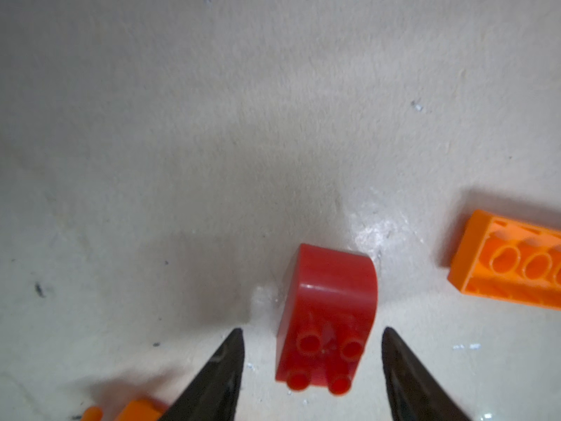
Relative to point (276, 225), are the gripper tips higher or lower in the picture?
Lower.
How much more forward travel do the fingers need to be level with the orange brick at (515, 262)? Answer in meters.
Approx. 0.013 m.
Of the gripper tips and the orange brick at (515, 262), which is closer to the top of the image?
The orange brick at (515, 262).
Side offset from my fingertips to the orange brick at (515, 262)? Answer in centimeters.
Right 8.2 cm.
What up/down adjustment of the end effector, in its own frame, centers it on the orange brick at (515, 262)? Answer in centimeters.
Up 2.5 cm.
